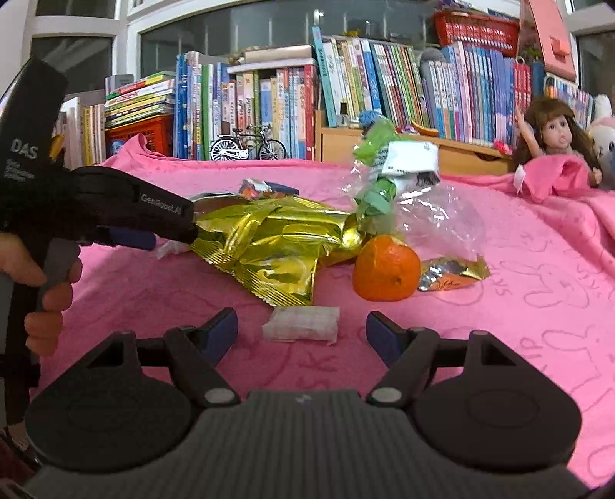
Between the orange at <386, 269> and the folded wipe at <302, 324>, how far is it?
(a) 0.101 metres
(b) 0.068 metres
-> (b)
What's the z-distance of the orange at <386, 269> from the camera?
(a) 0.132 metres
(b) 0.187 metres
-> (b)
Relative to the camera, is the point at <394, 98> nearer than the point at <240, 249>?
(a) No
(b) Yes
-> (a)
